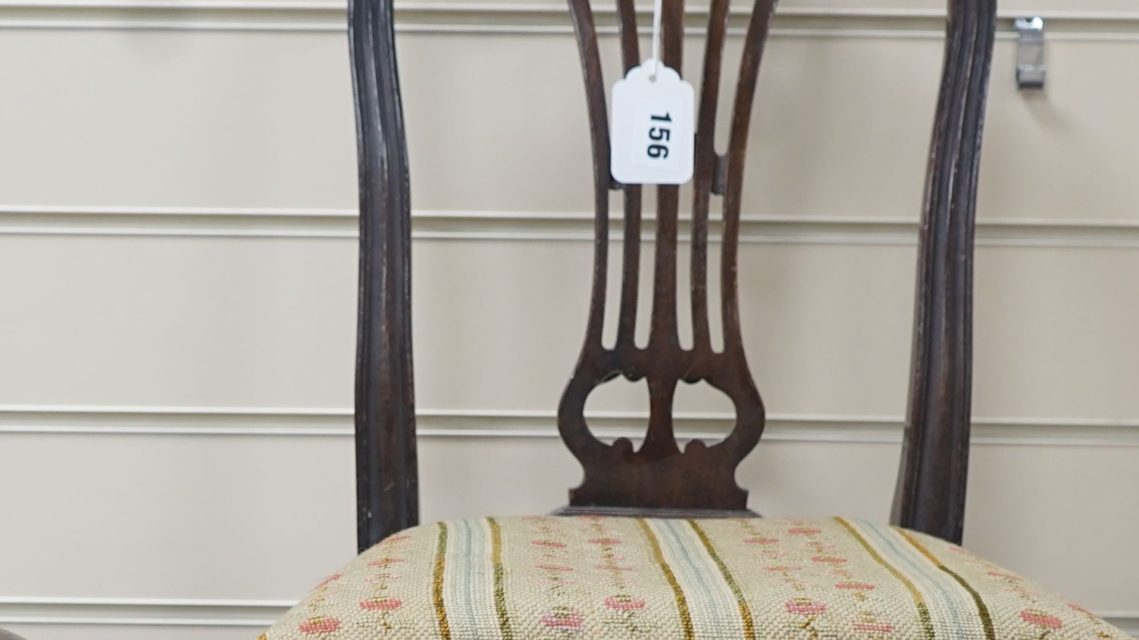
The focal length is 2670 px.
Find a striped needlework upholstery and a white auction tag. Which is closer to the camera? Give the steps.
Striped needlework upholstery: at (693, 609), depth ≈ 125.6 cm
White auction tag: at (652, 127), depth ≈ 153.8 cm
Depths: 125.6 < 153.8
Answer: striped needlework upholstery
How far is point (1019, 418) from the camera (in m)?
1.710
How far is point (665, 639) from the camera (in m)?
1.239
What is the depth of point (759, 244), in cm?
170.0
